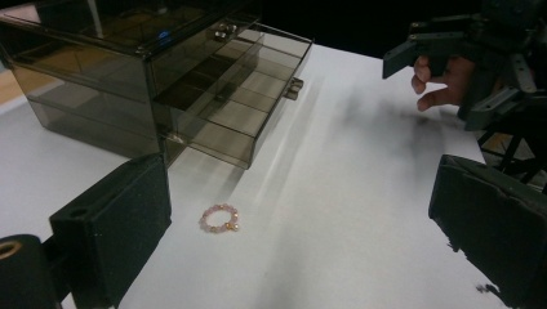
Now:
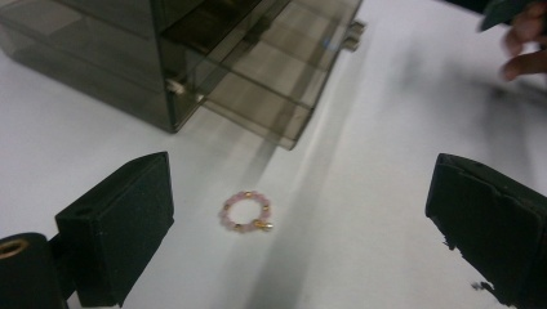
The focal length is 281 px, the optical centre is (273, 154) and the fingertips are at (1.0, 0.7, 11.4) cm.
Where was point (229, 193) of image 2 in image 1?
[207, 206]
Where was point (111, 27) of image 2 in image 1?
[120, 98]
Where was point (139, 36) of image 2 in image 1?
[139, 102]
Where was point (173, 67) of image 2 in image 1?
[163, 121]
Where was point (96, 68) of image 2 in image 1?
[108, 127]
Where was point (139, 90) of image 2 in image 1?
[139, 139]
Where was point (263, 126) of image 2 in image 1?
[235, 157]
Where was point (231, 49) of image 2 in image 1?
[204, 106]
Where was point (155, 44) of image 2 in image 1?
[149, 106]
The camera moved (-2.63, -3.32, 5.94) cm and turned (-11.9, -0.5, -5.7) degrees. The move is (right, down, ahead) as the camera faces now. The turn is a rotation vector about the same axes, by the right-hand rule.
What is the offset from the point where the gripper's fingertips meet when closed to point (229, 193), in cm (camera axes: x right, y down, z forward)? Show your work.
Match in image 1: (207, 206)
Lens distortion: small
Corrected for the turn = (207, 206) rotated by (11.9, 0.5, 5.7) degrees = (209, 141)
Shift in y = 141 − 193 = -52 px
Pixels from centre = 141 − 154 = -13 px
Depth = (focal length × move down − pixels from centre × move ahead) / shift = (281 × (-3.32) − (-13) × 5.94) / (-52) = (-932.92 − (-77.22)) / (-52) = -855.7 / (-52) = 16.5 cm
Right of the camera = (x − centre x) × depth / focal length = (229 − 273) × 16.5 / 281 = -2.6 cm
Down from the camera = (y − centre y) × depth / focal length = (193 − 154) × 16.5 / 281 = 2.3 cm
Offset = (right, down, depth) − fingertips = (-2.6, 2.3, 16.5) − (1.0, 0.7, 11.4) = (-3.6, 1.6, 5.1) cm
Is that point where the fingertips would close? no
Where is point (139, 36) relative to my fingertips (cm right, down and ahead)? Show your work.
Match in image 1: (139, 102)
Lens distortion: small, but the shift is too small to rely on once the turn is undone
Depth ≈ 12.9 cm
Right of the camera = (x − centre x) × depth / focal length = (139 − 273) × 12.9 / 281 = -6.2 cm
Down from the camera = (y − centre y) × depth / focal length = (36 − 154) × 12.9 / 281 = -5.4 cm
Offset = (right, down, depth) − fingertips = (-6.2, -5.4, 12.9) − (1.0, 0.7, 11.4) = (-7.2, -6.1, 1.5) cm
Is that point where the fingertips would close? no
